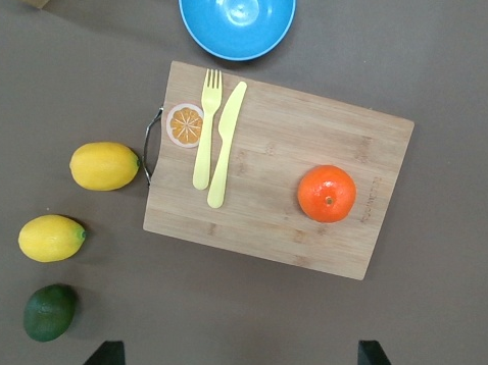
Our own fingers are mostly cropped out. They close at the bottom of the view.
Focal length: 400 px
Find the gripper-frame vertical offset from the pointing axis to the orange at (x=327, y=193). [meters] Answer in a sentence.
The TCP, moving up or down in gripper coordinates to center on the orange at (x=327, y=193), needs to go 0.042 meters up.
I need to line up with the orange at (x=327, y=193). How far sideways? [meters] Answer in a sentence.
Centering the tool tip on the orange at (x=327, y=193) calls for a sideways translation of 0.084 meters right.
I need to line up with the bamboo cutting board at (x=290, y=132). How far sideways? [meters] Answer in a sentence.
Centering the tool tip on the bamboo cutting board at (x=290, y=132) calls for a sideways translation of 0.040 meters right.
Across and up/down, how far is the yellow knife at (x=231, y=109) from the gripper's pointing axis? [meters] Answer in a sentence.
In the gripper frame, pointing the fingers straight at the yellow knife at (x=231, y=109) calls for a shift of 0.038 meters left and 0.149 meters up.
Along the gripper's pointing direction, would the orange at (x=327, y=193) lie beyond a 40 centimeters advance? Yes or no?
No.
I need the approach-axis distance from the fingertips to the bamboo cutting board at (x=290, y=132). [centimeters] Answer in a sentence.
Along the tool axis, the bamboo cutting board at (x=290, y=132) sits beyond the tool tip by 37.8 centimeters.
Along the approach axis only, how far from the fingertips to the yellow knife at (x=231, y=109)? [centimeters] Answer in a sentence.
Projected onto the approach axis, the distance from the fingertips to the yellow knife at (x=231, y=109) comes to 37.0 centimeters.
